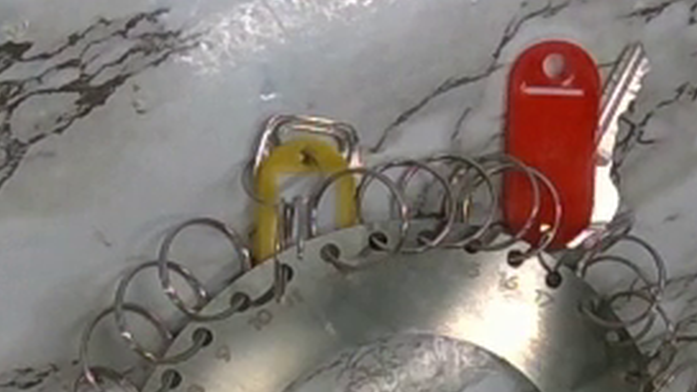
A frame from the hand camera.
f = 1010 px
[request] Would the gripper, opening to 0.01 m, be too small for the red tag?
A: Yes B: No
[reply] A
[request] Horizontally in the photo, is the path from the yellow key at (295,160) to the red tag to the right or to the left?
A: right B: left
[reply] A
